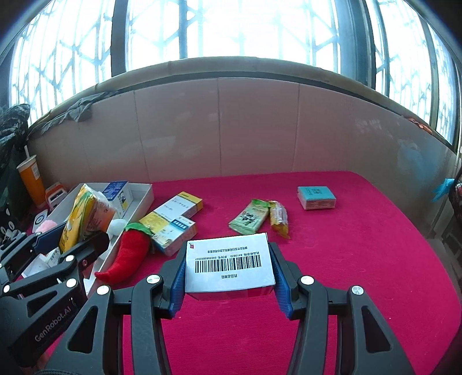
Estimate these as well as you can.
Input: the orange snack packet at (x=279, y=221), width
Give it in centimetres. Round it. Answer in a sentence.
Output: The estimated width of the orange snack packet at (x=279, y=221) is 3 centimetres.
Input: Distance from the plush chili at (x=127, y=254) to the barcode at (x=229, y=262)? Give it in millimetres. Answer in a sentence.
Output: A straight line from the barcode at (x=229, y=262) to the plush chili at (x=127, y=254) would be 195 millimetres long.
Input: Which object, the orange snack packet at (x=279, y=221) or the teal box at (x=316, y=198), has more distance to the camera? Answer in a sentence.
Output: Measured from the camera, the farther of the orange snack packet at (x=279, y=221) and the teal box at (x=316, y=198) is the teal box.
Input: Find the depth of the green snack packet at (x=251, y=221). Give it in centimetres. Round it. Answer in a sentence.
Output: The estimated depth of the green snack packet at (x=251, y=221) from the camera is 30 centimetres.
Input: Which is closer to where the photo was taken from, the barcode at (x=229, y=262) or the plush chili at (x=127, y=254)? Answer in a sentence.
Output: Of the barcode at (x=229, y=262) and the plush chili at (x=127, y=254), the shallower in depth is the barcode.
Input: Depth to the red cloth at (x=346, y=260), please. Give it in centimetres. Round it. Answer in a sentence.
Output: Along the camera's viewing axis, the red cloth at (x=346, y=260) is 23 centimetres out.
